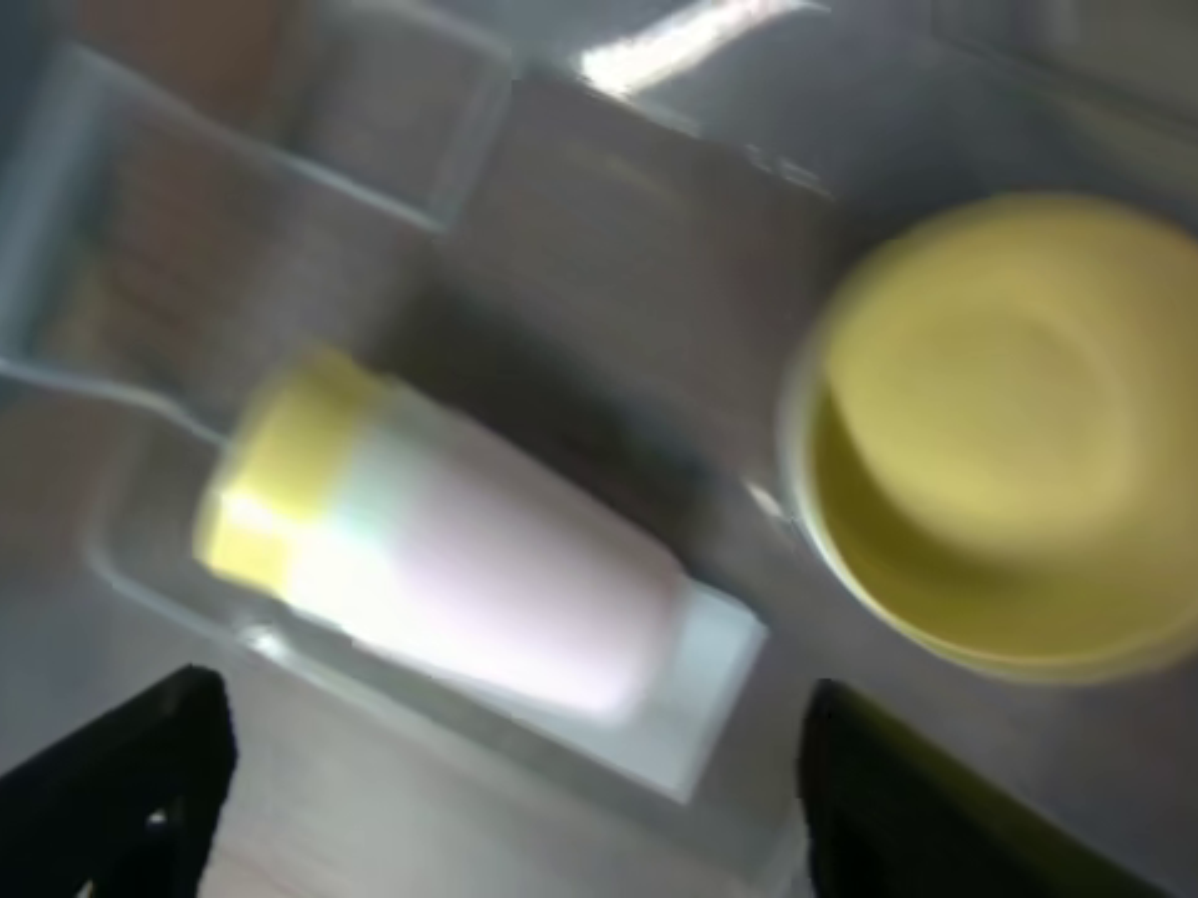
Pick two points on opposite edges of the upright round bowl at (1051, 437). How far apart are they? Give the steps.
Real span ≈ 12.4 cm
Edges: (942, 656), (1158, 223)
Span in pixels = √((1158 − 942)² + (656 − 223)²) = 484 px
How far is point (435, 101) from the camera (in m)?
0.295
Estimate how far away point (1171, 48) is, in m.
0.262
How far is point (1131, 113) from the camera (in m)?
0.264
